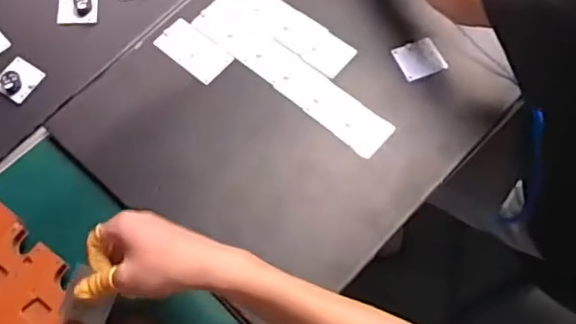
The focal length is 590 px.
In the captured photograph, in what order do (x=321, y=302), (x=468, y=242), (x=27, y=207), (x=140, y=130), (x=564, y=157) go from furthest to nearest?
(x=468, y=242)
(x=564, y=157)
(x=140, y=130)
(x=27, y=207)
(x=321, y=302)

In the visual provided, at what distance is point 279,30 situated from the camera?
0.69 m

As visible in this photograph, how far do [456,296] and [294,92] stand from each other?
0.57m

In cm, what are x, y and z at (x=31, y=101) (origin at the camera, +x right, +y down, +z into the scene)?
(-29.4, -7.0, 65.7)

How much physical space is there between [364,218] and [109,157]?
0.925 ft

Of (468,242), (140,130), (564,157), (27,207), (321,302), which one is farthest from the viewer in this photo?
(468,242)

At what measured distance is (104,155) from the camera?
2.099ft

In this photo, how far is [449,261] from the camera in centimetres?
107.2

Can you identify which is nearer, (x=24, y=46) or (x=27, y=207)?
(x=27, y=207)

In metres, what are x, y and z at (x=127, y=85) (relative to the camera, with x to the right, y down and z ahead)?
(-0.186, -0.088, 0.672)

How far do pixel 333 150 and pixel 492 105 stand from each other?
18.1 cm

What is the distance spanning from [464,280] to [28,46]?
2.592 feet

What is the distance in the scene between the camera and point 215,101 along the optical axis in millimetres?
663

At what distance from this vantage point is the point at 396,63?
0.68 metres

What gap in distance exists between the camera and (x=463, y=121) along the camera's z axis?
2.168 ft

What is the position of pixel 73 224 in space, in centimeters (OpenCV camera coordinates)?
(-22.2, 6.4, 59.1)

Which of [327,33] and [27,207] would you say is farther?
[327,33]

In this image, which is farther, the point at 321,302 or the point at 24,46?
the point at 24,46

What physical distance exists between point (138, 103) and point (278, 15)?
0.19 meters

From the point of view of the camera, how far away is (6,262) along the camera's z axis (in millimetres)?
551

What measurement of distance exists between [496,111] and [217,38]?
317 millimetres

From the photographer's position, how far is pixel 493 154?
820 millimetres

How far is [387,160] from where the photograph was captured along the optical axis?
631mm
